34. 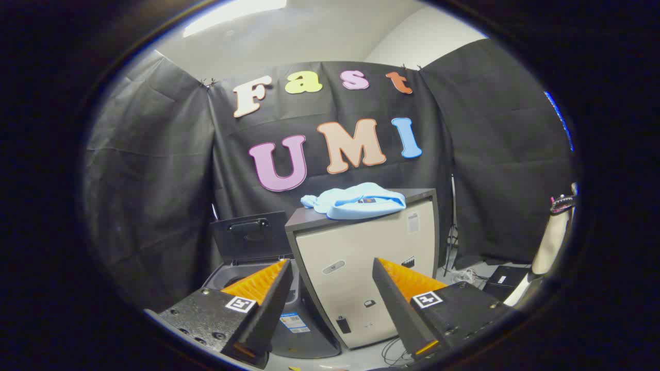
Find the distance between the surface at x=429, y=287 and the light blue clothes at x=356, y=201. I'd say 11.2 inches.
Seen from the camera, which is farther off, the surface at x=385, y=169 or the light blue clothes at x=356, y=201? The surface at x=385, y=169 is the more distant one.
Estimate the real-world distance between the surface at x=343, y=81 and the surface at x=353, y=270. Roughly 44.7 inches.
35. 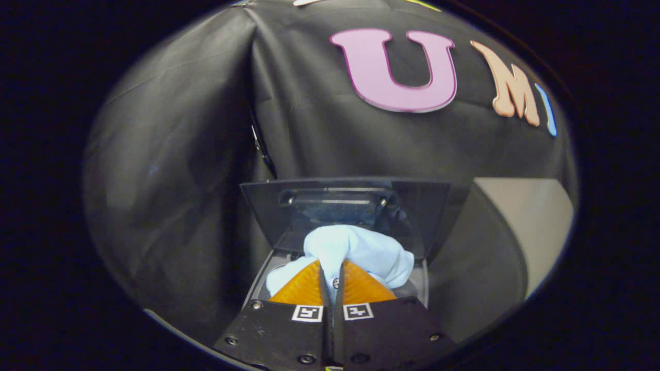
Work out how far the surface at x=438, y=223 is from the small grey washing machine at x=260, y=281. I'd say 14.8 inches.
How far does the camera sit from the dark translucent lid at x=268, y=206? It's 11.3 inches away.
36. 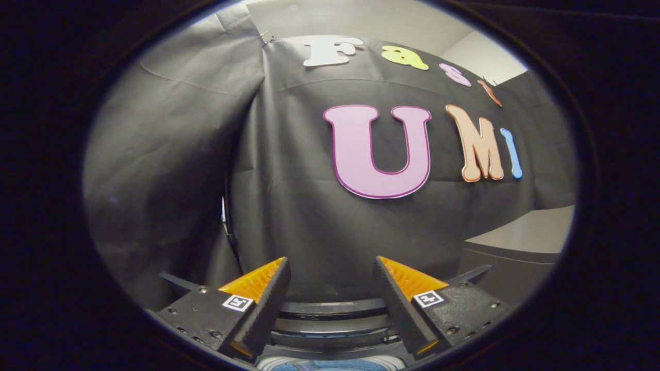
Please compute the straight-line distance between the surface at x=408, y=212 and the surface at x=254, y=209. Somewhere around 15.2 inches.
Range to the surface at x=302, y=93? Roughly 16.8 inches.
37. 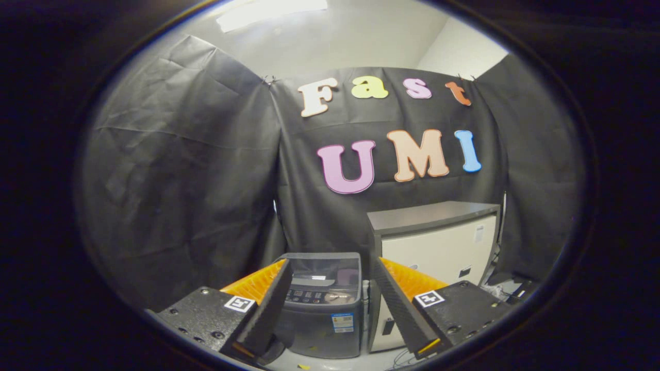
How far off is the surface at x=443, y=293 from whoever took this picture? Somewhere near 2.4 inches.
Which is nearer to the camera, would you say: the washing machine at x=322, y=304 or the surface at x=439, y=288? The surface at x=439, y=288, by the look of it.
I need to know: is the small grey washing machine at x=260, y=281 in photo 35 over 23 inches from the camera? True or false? false
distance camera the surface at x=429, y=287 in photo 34 That's 3.2 inches.
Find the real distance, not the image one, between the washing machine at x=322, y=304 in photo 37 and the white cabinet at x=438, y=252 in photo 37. Somewhere around 12.9 inches.
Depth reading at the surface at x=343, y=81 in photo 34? Looks like 33.5 inches.
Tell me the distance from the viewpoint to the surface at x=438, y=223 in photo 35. 8.9 inches, roughly.
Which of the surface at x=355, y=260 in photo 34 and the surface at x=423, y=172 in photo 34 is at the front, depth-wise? I'd say the surface at x=355, y=260 in photo 34.
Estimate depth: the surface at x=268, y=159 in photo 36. Its depth is about 16.0 inches.
